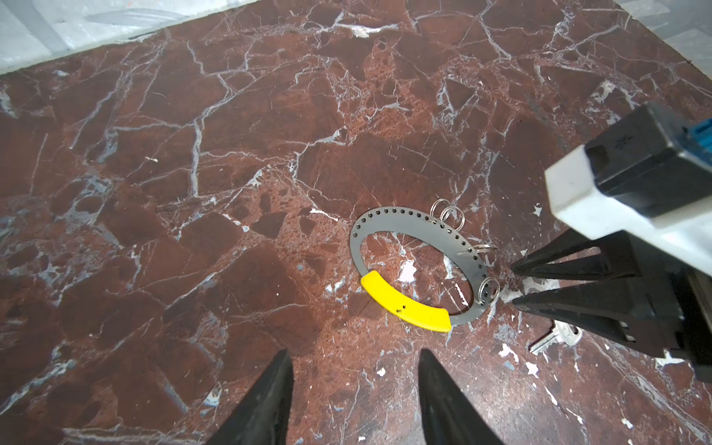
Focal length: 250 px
- How far to go forward till I'm level with the yellow segment at (404,308)?
- 3.7 inches.
- Relative to where the hand is now, is the yellow segment at (404,308) left or right?
- Right.
